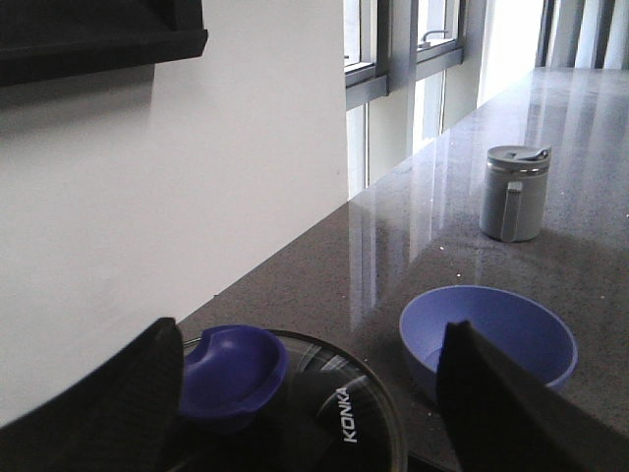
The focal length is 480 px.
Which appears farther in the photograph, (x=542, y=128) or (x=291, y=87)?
(x=542, y=128)

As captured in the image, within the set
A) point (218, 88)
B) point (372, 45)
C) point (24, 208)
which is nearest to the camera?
point (24, 208)

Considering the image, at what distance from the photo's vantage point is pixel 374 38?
62.68 inches

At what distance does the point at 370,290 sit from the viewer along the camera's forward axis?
622mm

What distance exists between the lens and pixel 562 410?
78mm

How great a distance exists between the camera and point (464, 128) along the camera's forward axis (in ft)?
4.265

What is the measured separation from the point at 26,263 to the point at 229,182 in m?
0.247

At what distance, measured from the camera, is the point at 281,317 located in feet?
1.878

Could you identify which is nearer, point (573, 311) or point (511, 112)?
point (573, 311)

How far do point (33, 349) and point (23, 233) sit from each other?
0.104 meters

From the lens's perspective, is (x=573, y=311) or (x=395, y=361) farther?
(x=573, y=311)

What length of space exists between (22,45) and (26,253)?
0.169 meters

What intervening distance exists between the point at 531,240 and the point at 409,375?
0.356 m

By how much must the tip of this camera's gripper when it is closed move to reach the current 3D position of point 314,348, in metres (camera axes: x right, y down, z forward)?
(0.000, 0.047, 0.179)

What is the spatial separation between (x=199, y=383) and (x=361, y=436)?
79mm

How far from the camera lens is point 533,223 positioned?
70.6 cm

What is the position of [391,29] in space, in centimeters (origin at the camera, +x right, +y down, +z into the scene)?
(25.6, -62.2, 162.8)

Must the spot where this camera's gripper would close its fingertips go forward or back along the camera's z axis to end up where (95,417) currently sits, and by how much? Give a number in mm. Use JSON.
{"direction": "back", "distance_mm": 47}

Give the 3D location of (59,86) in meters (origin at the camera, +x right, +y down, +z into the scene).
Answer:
(-0.206, -0.105, 0.395)

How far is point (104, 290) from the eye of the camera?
1.539ft

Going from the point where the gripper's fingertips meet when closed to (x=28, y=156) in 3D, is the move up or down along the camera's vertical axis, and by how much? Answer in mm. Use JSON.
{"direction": "up", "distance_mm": 80}

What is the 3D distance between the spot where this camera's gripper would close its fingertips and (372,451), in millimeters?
132

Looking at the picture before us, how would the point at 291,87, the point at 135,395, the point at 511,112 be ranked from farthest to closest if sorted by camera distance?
the point at 511,112
the point at 291,87
the point at 135,395

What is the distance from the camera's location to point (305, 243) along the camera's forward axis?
0.736 m

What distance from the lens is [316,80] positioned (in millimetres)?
714

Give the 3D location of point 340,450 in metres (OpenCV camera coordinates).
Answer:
(0.012, 0.106, 0.221)

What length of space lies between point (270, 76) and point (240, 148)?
0.106m
